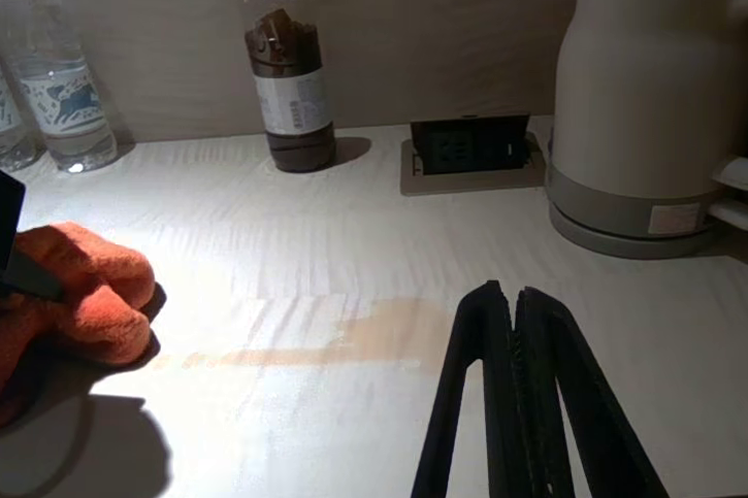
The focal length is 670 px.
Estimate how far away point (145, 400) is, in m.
0.388
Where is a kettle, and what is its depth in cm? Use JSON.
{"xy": [661, 39], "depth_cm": 40.2}
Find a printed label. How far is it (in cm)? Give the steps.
Location: (294, 109)
Endpoints: (261, 108), (325, 96)
Size in pixels = √((325 - 261)² + (108 - 96)²) = 65 px
True size ≈ 5.8 cm
Distance from the camera = focal length · true size / size in pixels = 670 · 5.8 / 65 = 59.8 cm
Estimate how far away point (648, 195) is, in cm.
45.5
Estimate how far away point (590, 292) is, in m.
0.457
